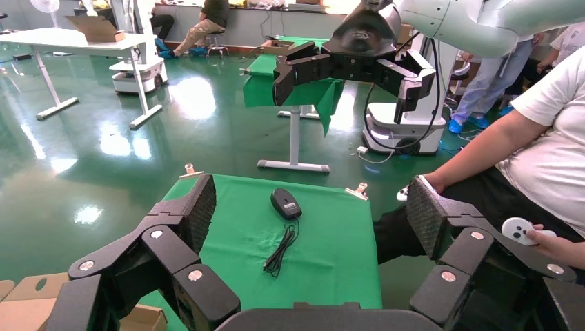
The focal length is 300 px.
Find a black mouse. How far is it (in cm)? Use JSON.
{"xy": [286, 203], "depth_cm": 83.1}
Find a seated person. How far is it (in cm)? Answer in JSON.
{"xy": [545, 158], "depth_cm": 59.1}
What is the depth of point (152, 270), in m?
0.101
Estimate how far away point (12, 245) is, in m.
1.443
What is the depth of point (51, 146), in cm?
218.5
